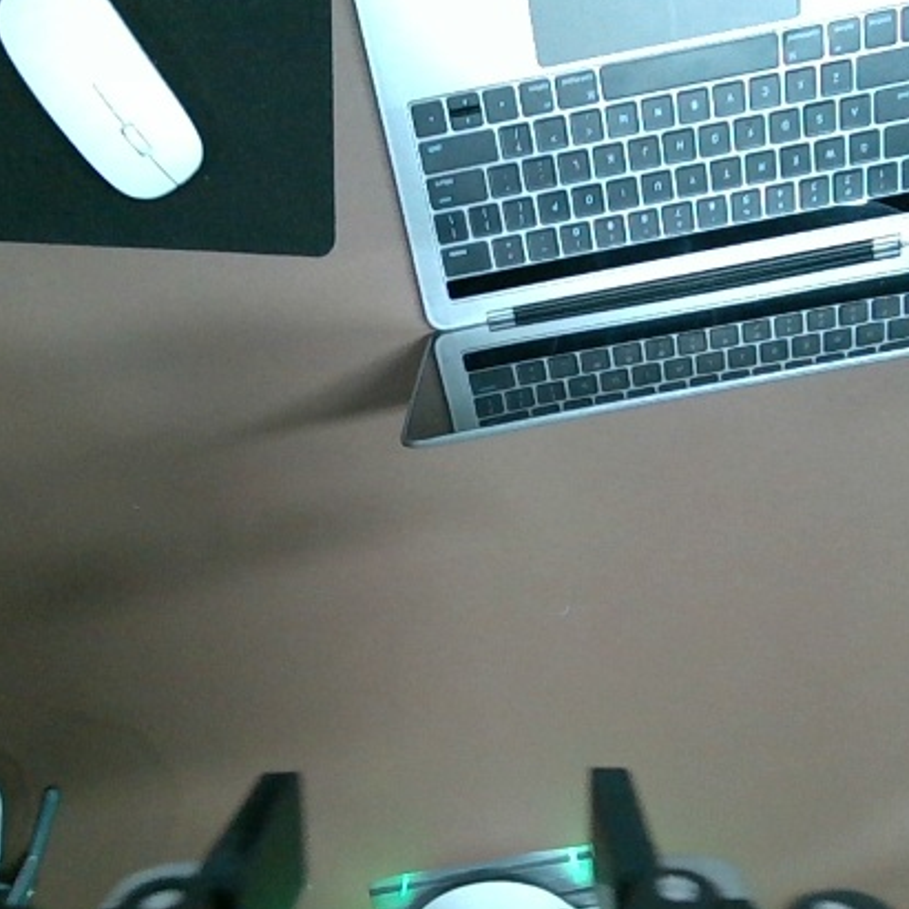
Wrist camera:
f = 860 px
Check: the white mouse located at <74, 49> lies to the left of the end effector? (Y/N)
Y
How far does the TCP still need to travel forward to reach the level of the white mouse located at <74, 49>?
The white mouse located at <74, 49> is 0.266 metres ahead.
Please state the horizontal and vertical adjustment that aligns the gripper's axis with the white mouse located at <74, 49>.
Aligning the claw with the white mouse located at <74, 49> in the gripper frame takes 0.195 metres left and 0.251 metres up.
